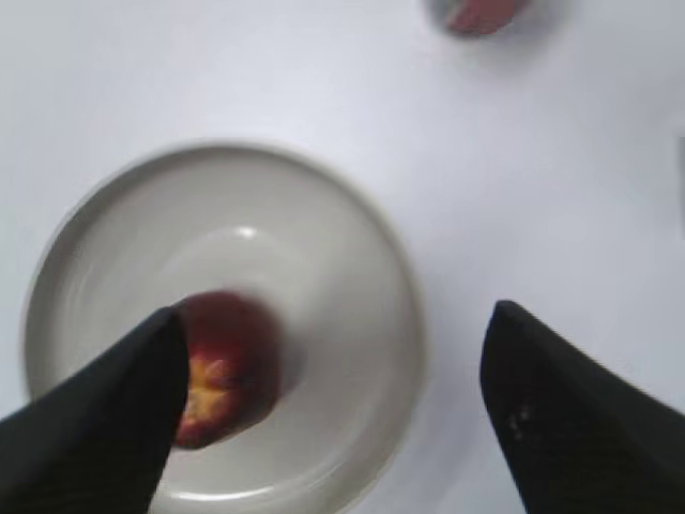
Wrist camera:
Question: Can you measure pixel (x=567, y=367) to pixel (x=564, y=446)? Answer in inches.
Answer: ~0.5 inches

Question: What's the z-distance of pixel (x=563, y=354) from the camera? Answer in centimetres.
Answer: ~9.6 centimetres

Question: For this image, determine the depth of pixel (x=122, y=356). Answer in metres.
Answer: ~0.093 metres

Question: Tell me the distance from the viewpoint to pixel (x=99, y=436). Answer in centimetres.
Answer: ~7.6 centimetres

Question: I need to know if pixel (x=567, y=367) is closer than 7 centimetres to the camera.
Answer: No

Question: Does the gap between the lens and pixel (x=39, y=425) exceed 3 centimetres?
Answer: Yes

